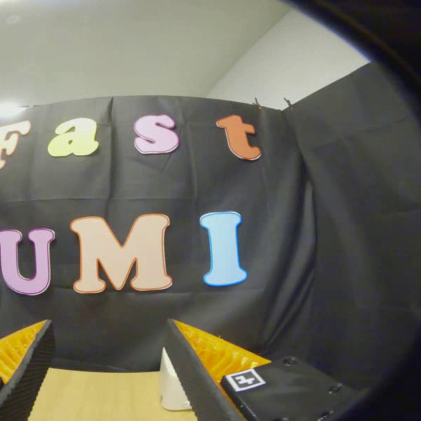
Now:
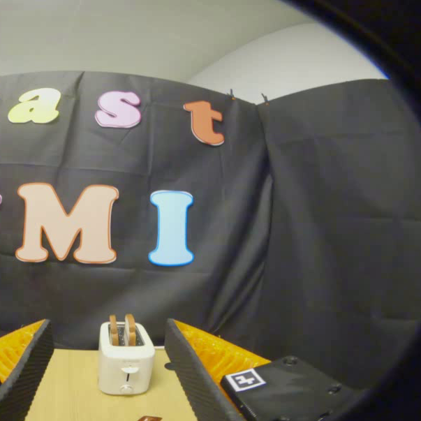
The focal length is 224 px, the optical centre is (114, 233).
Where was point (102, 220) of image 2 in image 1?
[156, 249]
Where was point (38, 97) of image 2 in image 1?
[74, 128]
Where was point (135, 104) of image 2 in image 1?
[171, 127]
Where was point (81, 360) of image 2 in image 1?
[142, 381]
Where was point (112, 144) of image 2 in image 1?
[156, 171]
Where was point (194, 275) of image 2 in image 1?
[248, 292]
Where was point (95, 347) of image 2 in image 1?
[156, 368]
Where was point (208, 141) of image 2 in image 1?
[246, 156]
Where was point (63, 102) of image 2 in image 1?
[100, 131]
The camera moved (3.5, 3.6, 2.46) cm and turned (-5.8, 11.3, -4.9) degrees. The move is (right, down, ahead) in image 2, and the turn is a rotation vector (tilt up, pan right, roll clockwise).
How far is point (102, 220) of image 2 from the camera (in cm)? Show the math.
Same point in image 1: (156, 249)
Lens distortion: small
Corrected for the turn = (156, 249) rotated by (5.8, -11.3, 4.9) degrees = (111, 228)
Shift in x = 111 - 102 = 9 px, too small to triangulate
Depth ≈ 78.7 cm
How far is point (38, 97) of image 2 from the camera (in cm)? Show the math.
Same point in image 1: (74, 128)
Lens distortion: too large to triangulate
Depth ≈ 81.6 cm
